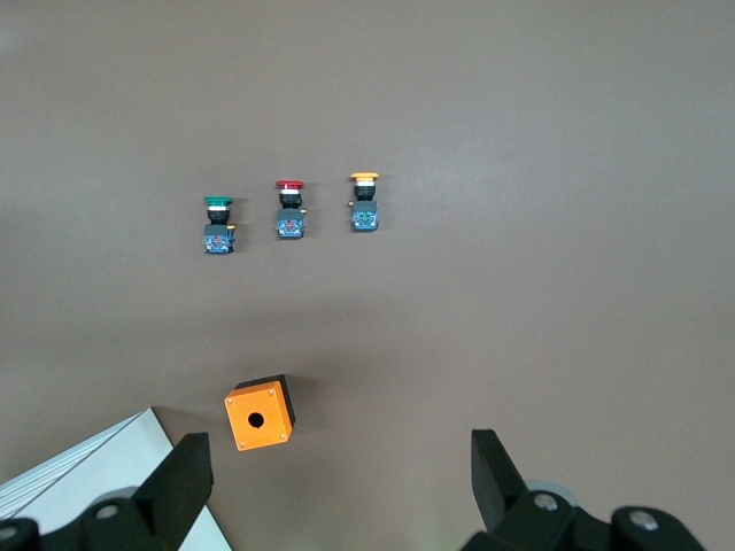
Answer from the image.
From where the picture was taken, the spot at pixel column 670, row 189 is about 62.1cm away.
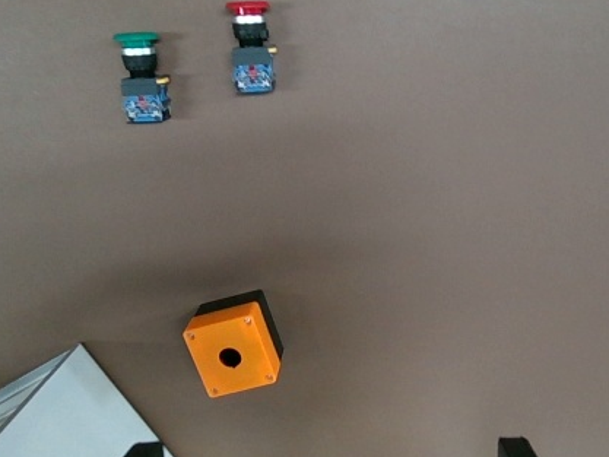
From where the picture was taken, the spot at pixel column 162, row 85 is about 53.4cm away.
